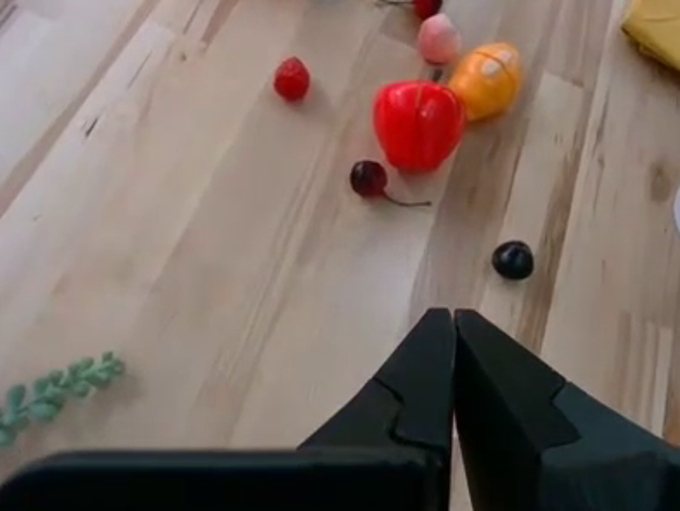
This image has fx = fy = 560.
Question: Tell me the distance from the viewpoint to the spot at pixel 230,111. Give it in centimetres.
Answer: about 36.2 centimetres

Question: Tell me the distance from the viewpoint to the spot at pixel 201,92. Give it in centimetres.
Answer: about 36.4 centimetres

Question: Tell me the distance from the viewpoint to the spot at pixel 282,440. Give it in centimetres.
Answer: about 30.0 centimetres

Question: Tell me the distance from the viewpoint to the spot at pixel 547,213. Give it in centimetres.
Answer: about 36.8 centimetres

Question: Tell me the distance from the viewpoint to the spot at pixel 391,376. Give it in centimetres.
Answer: about 7.6 centimetres

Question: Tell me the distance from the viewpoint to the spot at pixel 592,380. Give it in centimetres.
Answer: about 33.1 centimetres

